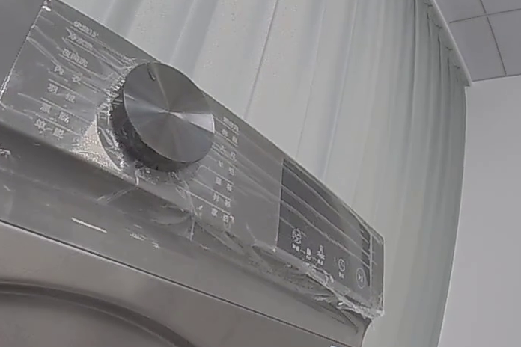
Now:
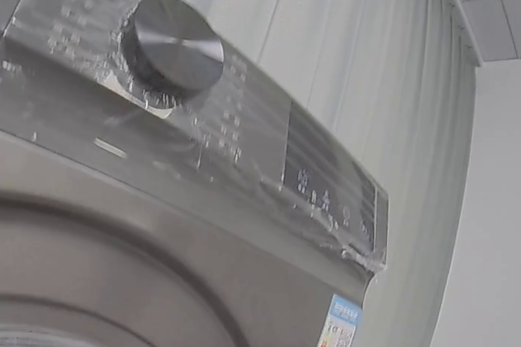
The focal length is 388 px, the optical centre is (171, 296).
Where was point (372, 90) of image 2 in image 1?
[364, 118]
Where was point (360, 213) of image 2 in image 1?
[355, 263]
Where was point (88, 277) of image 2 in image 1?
out of view
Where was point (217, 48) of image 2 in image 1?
[208, 117]
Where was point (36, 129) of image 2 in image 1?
[27, 213]
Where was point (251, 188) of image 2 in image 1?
[245, 253]
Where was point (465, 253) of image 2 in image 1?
[463, 274]
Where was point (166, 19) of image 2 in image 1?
[156, 89]
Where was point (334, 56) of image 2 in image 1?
[326, 87]
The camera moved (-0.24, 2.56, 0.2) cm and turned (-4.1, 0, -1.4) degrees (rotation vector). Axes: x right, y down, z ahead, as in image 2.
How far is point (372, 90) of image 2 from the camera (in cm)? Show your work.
Match in image 1: (364, 118)
Lens distortion: too large to triangulate
Depth by eye ≈ 127.0 cm
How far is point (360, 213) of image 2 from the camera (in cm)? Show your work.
Match in image 1: (355, 263)
Lens distortion: too large to triangulate
Depth by eye ≈ 33.3 cm
